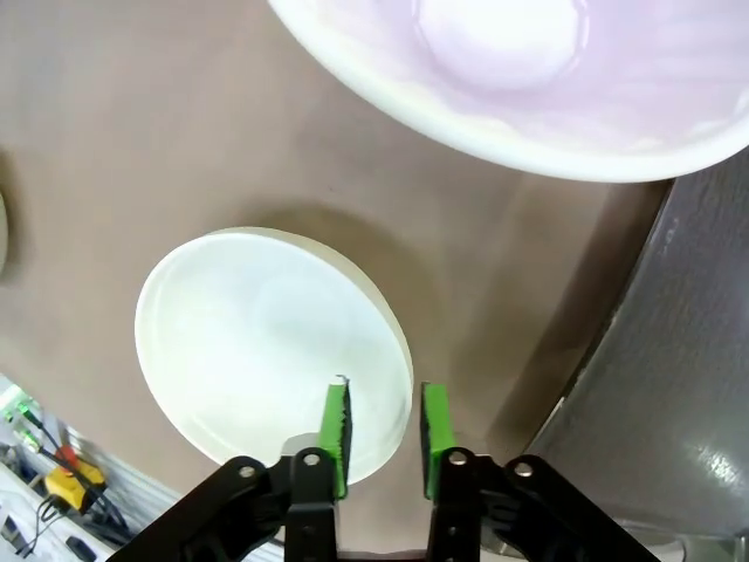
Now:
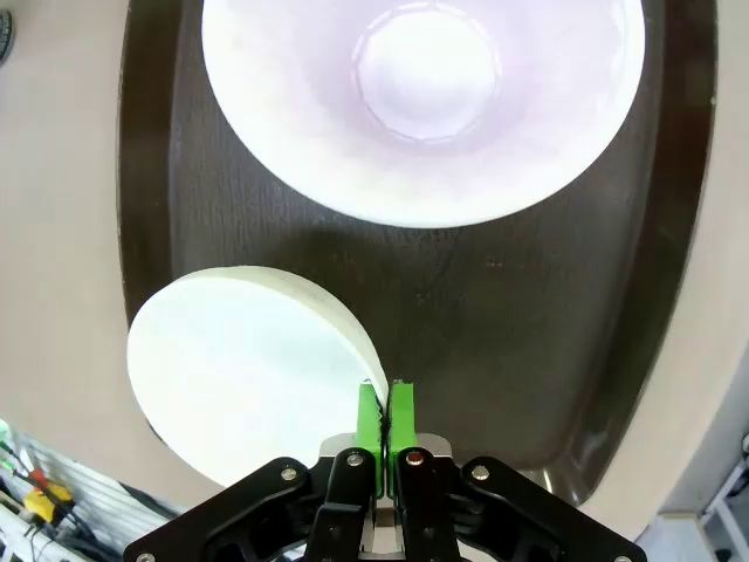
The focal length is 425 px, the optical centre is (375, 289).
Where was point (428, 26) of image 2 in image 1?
out of view
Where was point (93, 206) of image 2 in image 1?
[488, 233]
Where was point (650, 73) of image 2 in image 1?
out of view
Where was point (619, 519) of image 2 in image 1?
out of view
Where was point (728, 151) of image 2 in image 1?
out of view
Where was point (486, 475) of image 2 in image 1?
on the gripper
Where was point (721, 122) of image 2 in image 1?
out of view
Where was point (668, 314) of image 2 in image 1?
out of view
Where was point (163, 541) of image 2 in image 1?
on the gripper
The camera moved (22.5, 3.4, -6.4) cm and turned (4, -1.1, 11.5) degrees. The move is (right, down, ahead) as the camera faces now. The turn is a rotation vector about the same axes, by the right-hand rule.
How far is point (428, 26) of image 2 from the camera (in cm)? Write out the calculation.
In image 1: out of view, so can't triangulate
Depth ≈ 17.2 cm
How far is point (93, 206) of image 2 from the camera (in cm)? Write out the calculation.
In image 1: (488, 233)
Lens distortion: too large to triangulate
Depth ≈ 22.7 cm
